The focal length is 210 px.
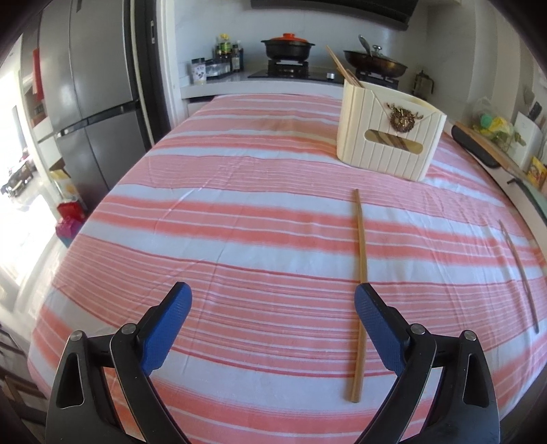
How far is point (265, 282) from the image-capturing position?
0.545 ft

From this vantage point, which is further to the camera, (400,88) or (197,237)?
(400,88)

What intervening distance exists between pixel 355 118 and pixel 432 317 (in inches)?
10.11

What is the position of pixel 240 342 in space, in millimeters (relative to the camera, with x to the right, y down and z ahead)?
(-21, 81, 131)

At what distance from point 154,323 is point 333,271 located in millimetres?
145

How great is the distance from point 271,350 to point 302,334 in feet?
0.083

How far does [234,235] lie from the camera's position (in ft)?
0.658

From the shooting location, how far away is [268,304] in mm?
153

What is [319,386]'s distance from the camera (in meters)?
0.108

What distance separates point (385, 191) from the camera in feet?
0.828

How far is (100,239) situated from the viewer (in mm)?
191

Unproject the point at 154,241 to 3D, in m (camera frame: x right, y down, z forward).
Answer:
(-0.120, 0.016, 0.193)

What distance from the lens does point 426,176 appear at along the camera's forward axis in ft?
0.962

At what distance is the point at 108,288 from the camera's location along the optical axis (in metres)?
0.151

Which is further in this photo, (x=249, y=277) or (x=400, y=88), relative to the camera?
(x=400, y=88)

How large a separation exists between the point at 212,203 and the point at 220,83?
24.76 inches

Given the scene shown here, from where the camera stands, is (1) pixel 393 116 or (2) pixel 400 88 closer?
(1) pixel 393 116
